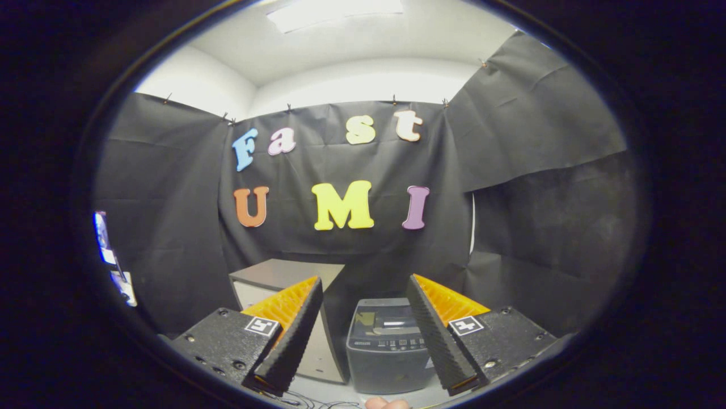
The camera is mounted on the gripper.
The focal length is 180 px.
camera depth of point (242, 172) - 1.096 m
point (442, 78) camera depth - 1.032 m
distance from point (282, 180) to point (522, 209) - 1.395 m
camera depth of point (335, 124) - 1.066 m
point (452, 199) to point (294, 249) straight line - 1.056 m
